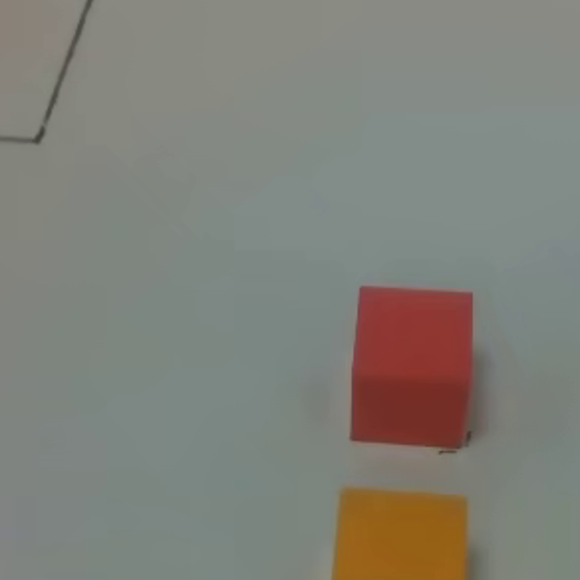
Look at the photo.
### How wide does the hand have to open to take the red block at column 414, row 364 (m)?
0.040 meters.

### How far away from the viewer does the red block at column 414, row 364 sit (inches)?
16.1 inches.

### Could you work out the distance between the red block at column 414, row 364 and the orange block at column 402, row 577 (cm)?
8.2 centimeters.

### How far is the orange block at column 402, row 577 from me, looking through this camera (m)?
0.365 meters.

